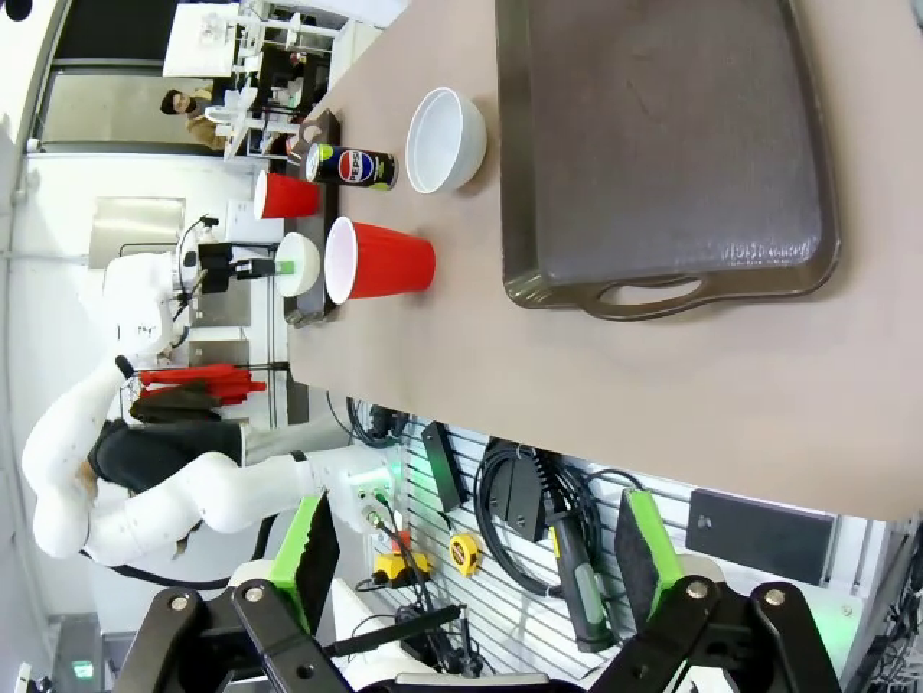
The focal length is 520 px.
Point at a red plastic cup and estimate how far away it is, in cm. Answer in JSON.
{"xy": [369, 260], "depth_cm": 54.4}
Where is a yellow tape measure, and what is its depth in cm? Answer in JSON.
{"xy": [463, 547], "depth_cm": 80.7}
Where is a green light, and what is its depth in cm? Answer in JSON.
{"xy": [81, 667], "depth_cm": 276.7}
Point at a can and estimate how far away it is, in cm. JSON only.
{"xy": [332, 165], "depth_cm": 62.5}
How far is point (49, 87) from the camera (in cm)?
260.1
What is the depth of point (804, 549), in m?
0.365
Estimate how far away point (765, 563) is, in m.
0.397
